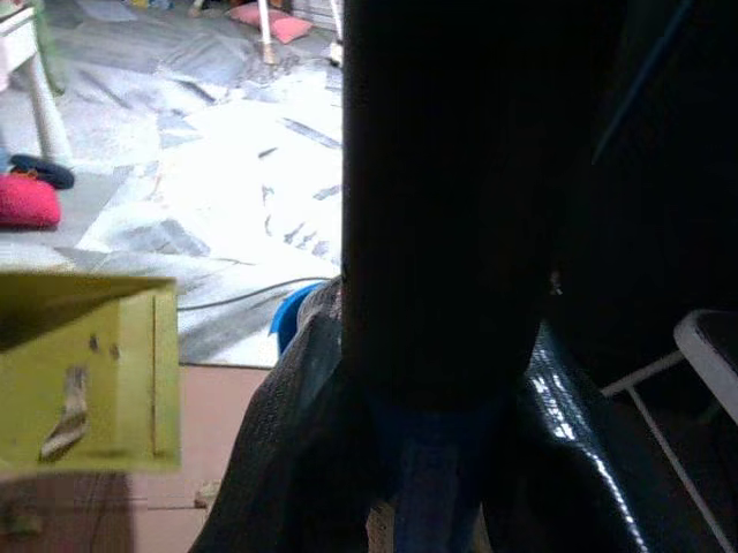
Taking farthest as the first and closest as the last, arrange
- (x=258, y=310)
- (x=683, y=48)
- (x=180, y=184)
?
(x=180, y=184) > (x=258, y=310) > (x=683, y=48)

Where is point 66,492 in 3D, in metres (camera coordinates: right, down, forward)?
(-0.495, 0.368, 0.770)

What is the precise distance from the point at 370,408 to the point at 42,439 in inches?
26.76

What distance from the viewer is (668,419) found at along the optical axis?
0.910 meters

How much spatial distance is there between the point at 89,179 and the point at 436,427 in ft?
4.918

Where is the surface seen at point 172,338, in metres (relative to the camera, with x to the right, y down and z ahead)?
(-0.282, 0.100, 0.676)

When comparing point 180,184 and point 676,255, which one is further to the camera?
point 180,184

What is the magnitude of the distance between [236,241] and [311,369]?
4.067 ft

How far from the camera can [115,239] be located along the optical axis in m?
1.168

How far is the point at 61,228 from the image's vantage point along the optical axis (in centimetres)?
115.3

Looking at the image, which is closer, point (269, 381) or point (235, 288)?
point (269, 381)

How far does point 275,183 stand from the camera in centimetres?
147.0

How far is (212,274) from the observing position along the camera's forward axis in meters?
1.150

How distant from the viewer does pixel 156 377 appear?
646 millimetres

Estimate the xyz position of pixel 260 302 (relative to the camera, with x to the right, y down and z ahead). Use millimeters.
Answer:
(-258, 80, 1118)

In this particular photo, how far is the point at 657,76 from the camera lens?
2.122 feet

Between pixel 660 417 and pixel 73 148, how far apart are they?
1.644 metres

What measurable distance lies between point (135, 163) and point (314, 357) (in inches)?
60.63

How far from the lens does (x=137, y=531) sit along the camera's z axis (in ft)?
2.475

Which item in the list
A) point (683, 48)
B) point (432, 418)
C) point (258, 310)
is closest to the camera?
point (432, 418)

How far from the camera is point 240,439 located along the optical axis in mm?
62

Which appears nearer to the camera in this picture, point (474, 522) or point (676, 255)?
point (474, 522)

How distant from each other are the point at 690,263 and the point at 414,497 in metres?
0.978
